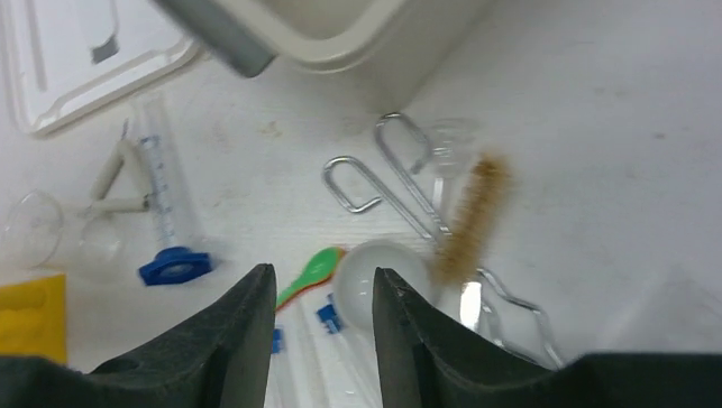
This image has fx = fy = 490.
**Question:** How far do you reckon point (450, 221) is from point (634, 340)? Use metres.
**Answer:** Roughly 0.132 m.

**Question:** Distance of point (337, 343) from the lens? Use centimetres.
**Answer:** Around 34.4 cm.

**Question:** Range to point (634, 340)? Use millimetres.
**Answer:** About 300 mm from the camera.

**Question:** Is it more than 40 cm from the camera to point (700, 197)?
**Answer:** No

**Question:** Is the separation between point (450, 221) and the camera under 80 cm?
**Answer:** Yes

